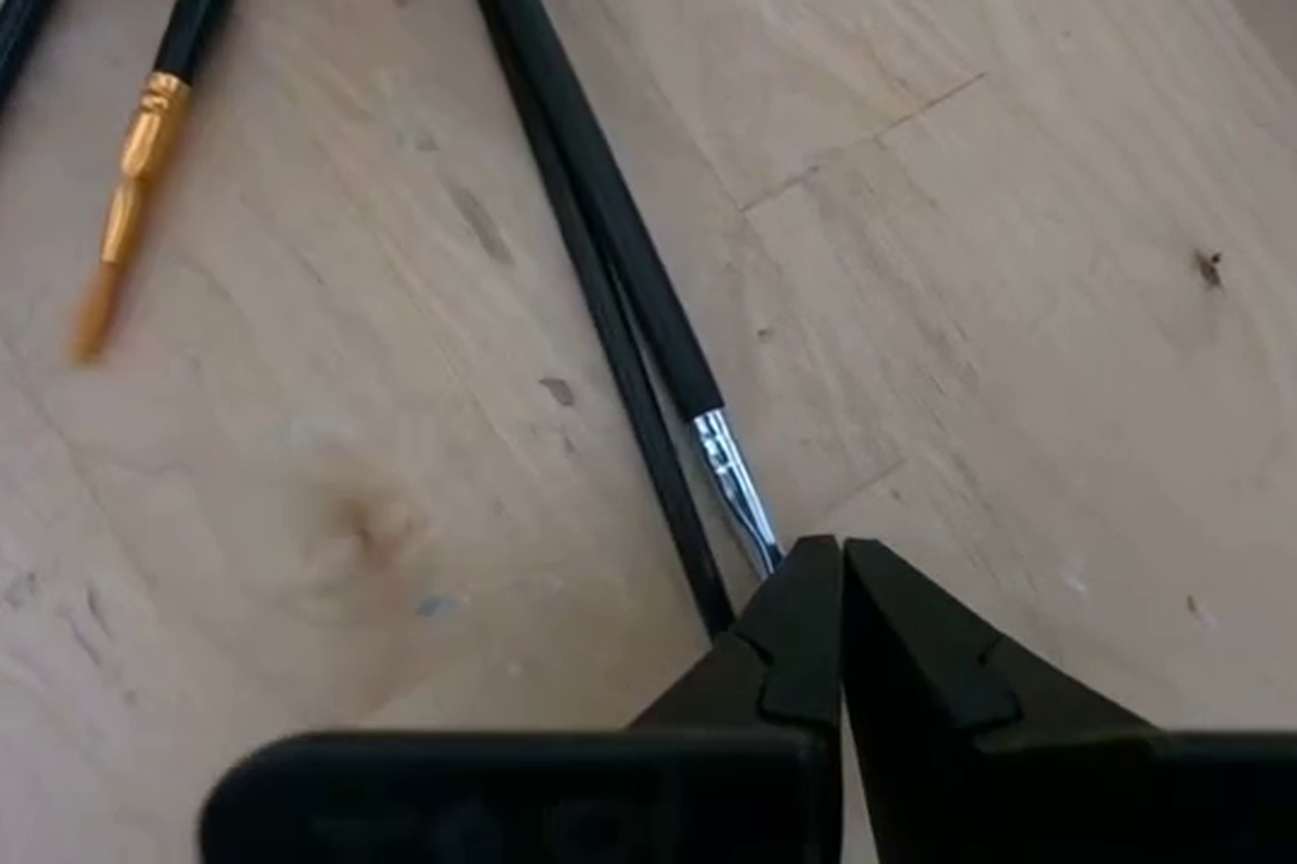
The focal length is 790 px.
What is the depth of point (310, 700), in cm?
9.9
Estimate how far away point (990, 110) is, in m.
0.122
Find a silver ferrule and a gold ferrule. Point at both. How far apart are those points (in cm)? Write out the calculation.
Silver ferrule: pixel (717, 441), depth ≈ 10.8 cm
Gold ferrule: pixel (163, 100), depth ≈ 10.7 cm
Gap in the image plane ≈ 8.9 cm
Depth gap = 10.8 − 10.7 = 0.1 cm
Total distance = √(gap in the image plane² + depth gap²) = √(8.9² + 0.1²) = 8.9 cm
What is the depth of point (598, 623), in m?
0.104
